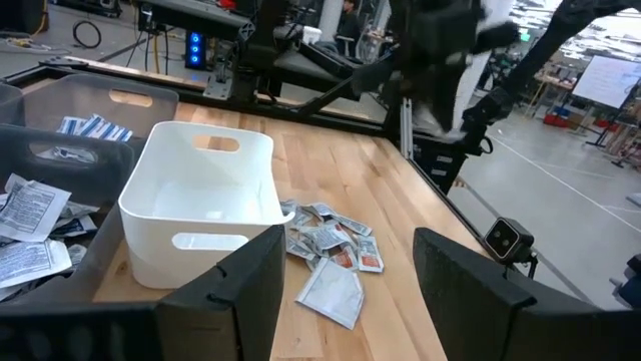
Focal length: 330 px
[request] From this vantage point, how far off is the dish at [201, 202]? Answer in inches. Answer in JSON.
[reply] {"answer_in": 15.5}
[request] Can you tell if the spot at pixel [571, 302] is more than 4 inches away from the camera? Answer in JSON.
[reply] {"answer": false}
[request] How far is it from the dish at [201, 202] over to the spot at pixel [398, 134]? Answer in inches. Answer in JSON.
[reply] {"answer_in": 21.1}
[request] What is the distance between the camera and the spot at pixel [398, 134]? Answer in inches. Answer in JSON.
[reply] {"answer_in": 31.2}
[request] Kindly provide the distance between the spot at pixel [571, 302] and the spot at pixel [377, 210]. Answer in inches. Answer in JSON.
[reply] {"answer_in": 17.0}
